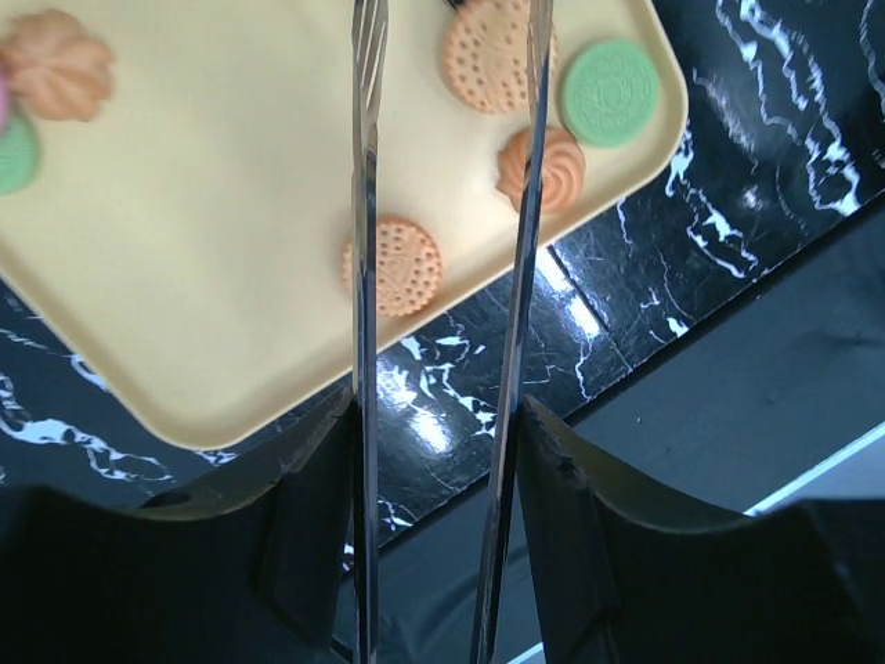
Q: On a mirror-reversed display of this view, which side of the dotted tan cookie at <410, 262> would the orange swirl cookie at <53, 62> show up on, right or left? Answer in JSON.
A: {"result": "right"}
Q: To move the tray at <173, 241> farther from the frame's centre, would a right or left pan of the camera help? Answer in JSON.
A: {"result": "right"}
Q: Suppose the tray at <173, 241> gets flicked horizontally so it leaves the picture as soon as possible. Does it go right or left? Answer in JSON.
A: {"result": "left"}
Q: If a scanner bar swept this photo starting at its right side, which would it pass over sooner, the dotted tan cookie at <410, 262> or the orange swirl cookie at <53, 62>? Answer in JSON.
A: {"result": "the dotted tan cookie"}
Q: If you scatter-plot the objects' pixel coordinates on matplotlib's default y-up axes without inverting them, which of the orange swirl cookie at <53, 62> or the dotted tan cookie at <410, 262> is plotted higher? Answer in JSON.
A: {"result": "the dotted tan cookie"}
